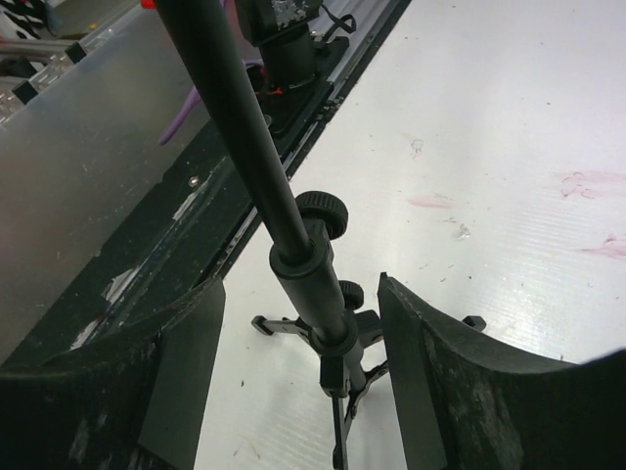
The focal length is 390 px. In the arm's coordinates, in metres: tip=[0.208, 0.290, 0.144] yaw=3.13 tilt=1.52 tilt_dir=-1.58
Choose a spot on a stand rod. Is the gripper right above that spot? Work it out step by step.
Stand rod: pixel (197, 23)
Where the gripper would land: (300, 287)
Gap right in the picture ~ 0.006 m (measured in the arm's xy plane; from this camera angle, the point appears left of the landing spot)
Gap up in the picture ~ -0.007 m (measured in the arm's xy plane; from this camera angle, the point appears above the landing spot)
Picture right, in the arm's axes = (cos(yaw), sin(yaw)) = (cos(3.13), sin(3.13)) = (-1.000, 0.012)
Picture up, in the arm's axes = (-sin(yaw), cos(yaw)) = (-0.012, -1.000)
Move = gap right * picture right + gap up * picture up = 0.006 * (-1.000, 0.012) + (-0.007) * (-0.012, -1.000) = (-0.006, 0.007) m
New position = tip + move = (0.208, 0.290) + (-0.006, 0.007) = (0.202, 0.297) m
Distance to move = sqrt((-0.006)**2 + 0.007**2) = 0.009 m
Lined up (within 0.02 m)? 0.009 < 0.02, so yes
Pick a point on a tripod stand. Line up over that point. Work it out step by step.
Tripod stand: pixel (339, 343)
Where the gripper would land: (300, 287)
Gap right in the picture ~ 0.011 m
Gap up in the picture ~ -0.011 m
Picture right, in the arm's axes = (cos(yaw), sin(yaw)) = (cos(3.13), sin(3.13)) = (-1.000, 0.012)
Picture up, in the arm's axes = (-sin(yaw), cos(yaw)) = (-0.012, -1.000)
Move = gap right * picture right + gap up * picture up = 0.011 * (-1.000, 0.012) + (-0.011) * (-0.012, -1.000) = (-0.011, 0.011) m
New position = tip + move = (0.208, 0.290) + (-0.011, 0.011) = (0.197, 0.301) m
Distance to move = sqrt((-0.011)**2 + 0.011**2) = 0.016 m
Lined up before moving (within 0.02 m)? 0.016 < 0.02, so yes
